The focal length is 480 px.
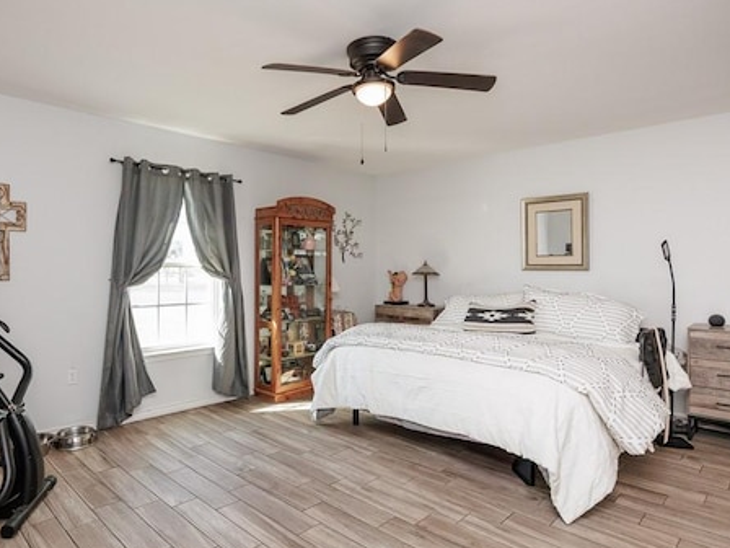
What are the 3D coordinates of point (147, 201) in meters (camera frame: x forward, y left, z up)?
(3.89, 1.85, 0.61)

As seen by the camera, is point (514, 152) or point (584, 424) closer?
point (584, 424)

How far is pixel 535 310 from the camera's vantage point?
433 centimetres

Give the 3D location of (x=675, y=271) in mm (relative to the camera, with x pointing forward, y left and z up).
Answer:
(4204, -2562, 25)

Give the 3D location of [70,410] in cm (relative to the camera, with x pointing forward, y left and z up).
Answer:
(355, 228, -105)

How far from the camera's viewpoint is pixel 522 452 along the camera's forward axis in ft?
9.18

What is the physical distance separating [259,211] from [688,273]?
150 inches

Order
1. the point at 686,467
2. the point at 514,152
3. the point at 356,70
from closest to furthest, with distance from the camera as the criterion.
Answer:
the point at 356,70, the point at 686,467, the point at 514,152

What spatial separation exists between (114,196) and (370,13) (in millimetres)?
2642

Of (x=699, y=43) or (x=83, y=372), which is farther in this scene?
(x=83, y=372)

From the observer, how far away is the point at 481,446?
142 inches

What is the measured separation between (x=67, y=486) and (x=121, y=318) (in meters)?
1.39

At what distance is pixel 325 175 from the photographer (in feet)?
18.3

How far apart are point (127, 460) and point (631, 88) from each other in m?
4.22

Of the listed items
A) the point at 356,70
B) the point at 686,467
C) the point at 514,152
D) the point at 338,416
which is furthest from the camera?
the point at 514,152

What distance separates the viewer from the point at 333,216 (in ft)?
17.4

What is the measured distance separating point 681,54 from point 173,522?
3.77 m

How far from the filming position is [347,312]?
5.44 m

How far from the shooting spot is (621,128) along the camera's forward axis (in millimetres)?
4311

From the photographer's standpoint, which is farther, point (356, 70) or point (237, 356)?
point (237, 356)

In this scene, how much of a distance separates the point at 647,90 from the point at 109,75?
3.56 meters

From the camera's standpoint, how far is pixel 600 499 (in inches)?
103

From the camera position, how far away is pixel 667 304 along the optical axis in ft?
14.0
